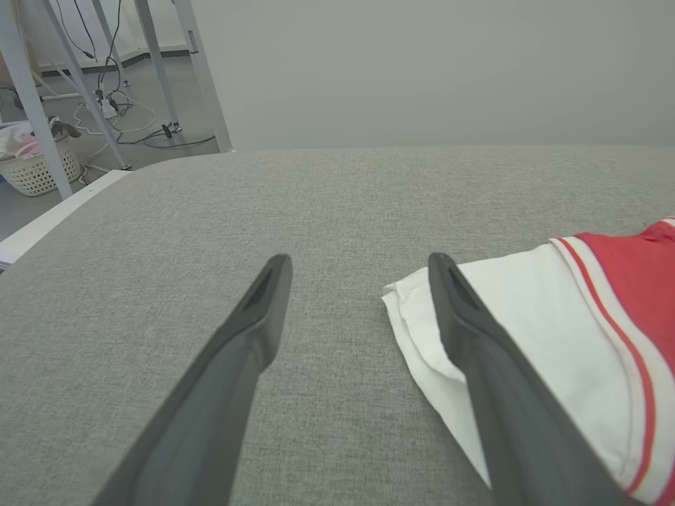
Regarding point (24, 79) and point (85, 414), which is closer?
point (85, 414)

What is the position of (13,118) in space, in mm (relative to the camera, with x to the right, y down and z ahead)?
(-1753, -728, 1784)

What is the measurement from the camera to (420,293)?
0.19m

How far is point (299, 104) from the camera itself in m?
0.60

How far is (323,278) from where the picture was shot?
22.2 cm

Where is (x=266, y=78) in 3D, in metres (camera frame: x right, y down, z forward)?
(-0.122, -0.303, 0.581)

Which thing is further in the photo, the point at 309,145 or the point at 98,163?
the point at 98,163

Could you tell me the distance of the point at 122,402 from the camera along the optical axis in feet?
0.58

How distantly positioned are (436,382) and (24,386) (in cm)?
22.5

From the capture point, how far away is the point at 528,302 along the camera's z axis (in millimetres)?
189

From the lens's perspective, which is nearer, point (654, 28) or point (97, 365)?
point (97, 365)

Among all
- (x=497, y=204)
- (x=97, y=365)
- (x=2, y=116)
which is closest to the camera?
(x=97, y=365)

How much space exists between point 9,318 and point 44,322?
3.6cm

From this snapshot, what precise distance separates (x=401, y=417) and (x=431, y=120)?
21.12 inches

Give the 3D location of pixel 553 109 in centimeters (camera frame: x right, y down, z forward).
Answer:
(35.0, -23.3, 53.2)

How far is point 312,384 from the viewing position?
0.17 metres

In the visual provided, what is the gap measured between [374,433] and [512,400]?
10.8 centimetres

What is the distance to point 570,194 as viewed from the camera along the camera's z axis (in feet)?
0.88

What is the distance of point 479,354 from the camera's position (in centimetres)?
7.2

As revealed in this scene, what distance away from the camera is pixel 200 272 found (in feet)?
0.79

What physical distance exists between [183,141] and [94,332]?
139.8 centimetres

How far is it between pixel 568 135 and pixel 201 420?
2.229ft

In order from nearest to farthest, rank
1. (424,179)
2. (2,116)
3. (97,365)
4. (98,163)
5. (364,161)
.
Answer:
1. (97,365)
2. (424,179)
3. (364,161)
4. (98,163)
5. (2,116)
